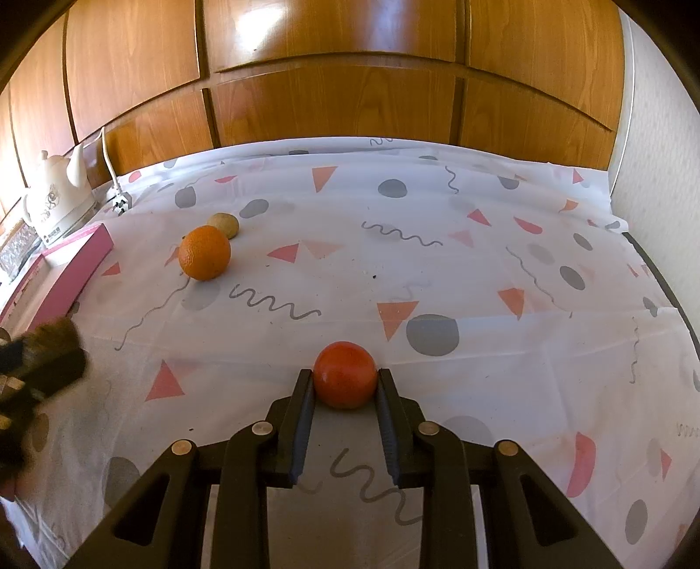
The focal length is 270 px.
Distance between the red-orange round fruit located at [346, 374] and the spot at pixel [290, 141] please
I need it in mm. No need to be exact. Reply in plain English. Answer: I'd say 367 mm.
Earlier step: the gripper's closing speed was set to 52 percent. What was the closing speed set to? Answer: The closing speed was set to 52 percent.
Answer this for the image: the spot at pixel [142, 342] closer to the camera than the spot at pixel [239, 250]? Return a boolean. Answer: true
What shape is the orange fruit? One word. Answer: Round
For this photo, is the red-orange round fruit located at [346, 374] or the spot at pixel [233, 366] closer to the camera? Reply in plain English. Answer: Looks like the red-orange round fruit located at [346, 374].
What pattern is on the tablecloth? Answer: Triangles, ovals and squiggly lines
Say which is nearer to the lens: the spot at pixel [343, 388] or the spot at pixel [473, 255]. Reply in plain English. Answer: The spot at pixel [343, 388], I think.
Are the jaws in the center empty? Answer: No, they are holding a red fruit.
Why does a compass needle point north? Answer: It lines up with Earth's magnetic field.
